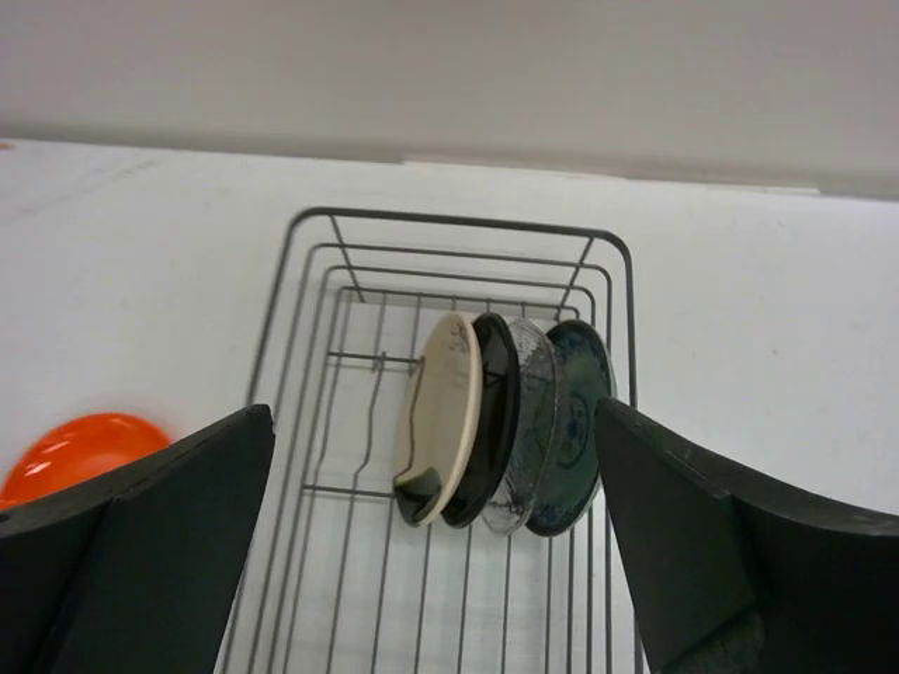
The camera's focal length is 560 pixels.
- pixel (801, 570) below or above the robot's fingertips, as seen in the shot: below
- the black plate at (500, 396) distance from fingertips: 0.19 m
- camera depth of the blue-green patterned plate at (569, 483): 0.37 m
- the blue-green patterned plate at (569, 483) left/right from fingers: right: 0.08 m
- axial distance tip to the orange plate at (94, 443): 0.15 m
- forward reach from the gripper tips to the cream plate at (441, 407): 0.12 m
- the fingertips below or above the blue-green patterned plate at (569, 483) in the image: above
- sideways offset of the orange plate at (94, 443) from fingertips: left: 0.29 m
